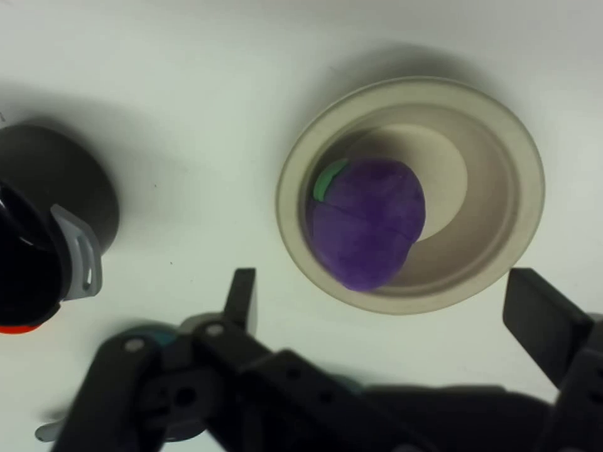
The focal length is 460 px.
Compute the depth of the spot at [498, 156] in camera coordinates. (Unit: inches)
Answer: 10.6 inches
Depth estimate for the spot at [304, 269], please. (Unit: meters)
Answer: 0.314 meters
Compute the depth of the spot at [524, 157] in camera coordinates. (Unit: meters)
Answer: 0.259 meters
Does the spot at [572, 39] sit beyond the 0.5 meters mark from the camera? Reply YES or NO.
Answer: NO
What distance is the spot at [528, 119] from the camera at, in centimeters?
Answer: 28.9 centimeters
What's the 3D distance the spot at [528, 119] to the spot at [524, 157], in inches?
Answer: 1.8 inches
